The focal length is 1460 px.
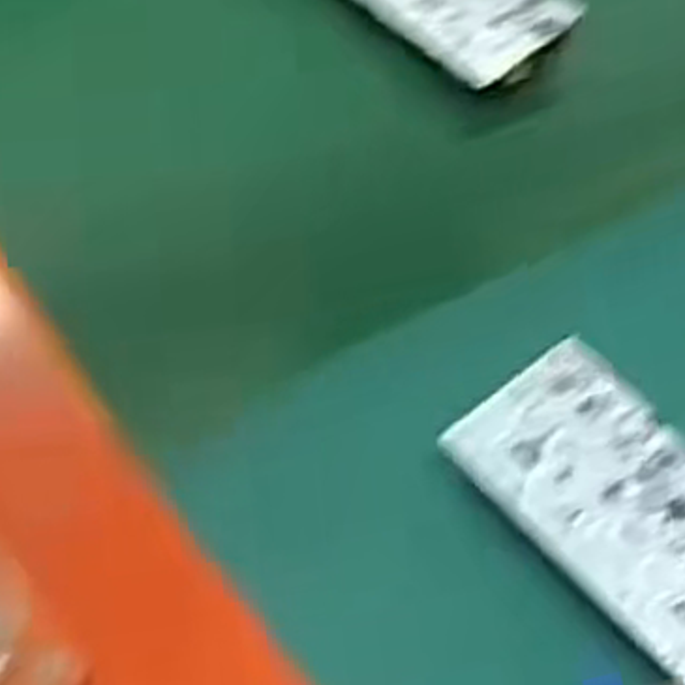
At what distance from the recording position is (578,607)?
0.491 metres

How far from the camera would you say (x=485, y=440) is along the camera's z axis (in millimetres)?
511

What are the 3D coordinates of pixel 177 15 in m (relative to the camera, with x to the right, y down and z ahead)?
(-0.083, -0.164, 0.764)

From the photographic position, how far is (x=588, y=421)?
0.515 m

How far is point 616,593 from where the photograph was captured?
478mm

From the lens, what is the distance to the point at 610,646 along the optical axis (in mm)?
479

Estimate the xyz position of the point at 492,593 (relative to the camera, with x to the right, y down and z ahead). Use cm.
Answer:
(5.4, 9.0, 51.7)

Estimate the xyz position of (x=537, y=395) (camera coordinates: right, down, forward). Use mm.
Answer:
(70, 19, 521)

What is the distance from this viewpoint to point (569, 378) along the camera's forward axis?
0.522 meters

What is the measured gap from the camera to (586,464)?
506mm

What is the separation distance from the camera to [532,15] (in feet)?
2.227

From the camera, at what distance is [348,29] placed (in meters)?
0.736
